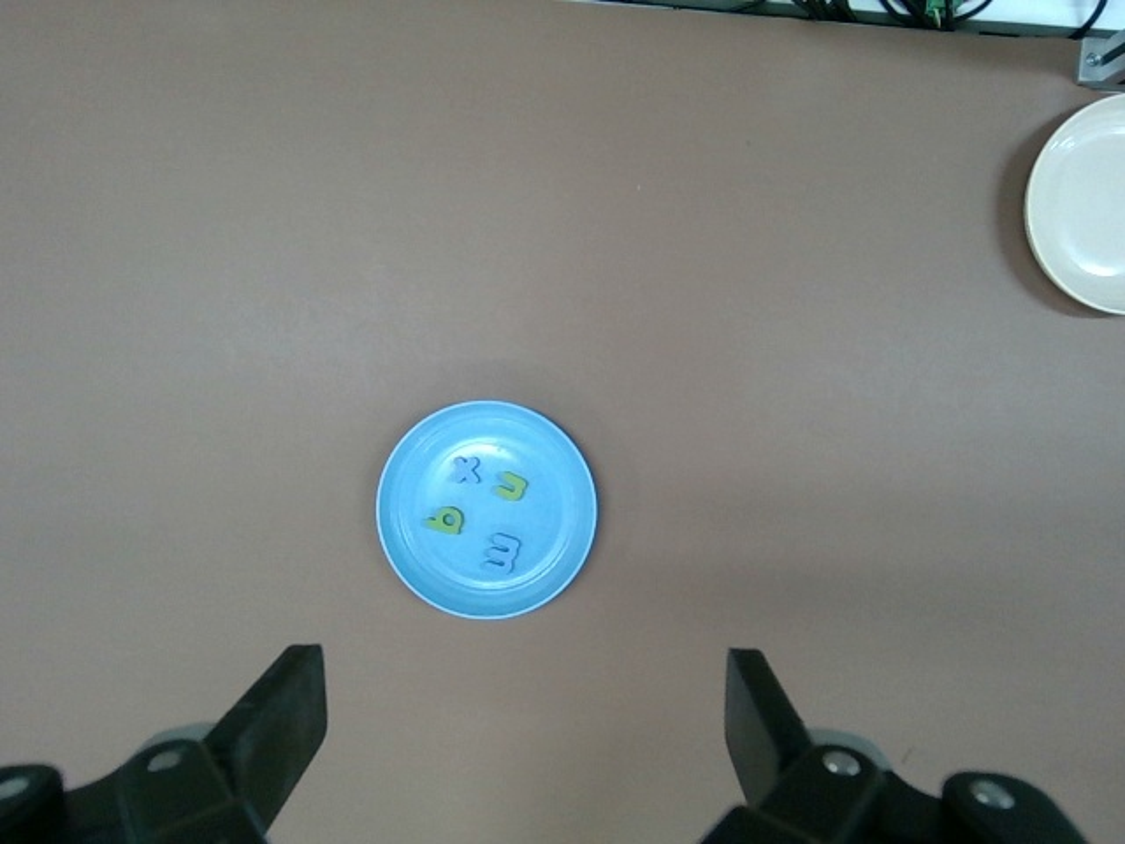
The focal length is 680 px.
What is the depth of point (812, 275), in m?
0.639
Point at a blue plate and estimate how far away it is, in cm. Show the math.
Position in the image: (486, 502)
Opposite edges: (409, 432), (563, 587)
Size in the image = √((563 − 409)² + (587 − 432)²) = 218 px
Physical size ≈ 19.9 cm
Depth = focal length × physical size / size in the image = 680 × 19.9 / 218 = 62.1 cm
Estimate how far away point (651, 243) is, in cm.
63.6
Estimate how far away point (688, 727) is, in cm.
64.9
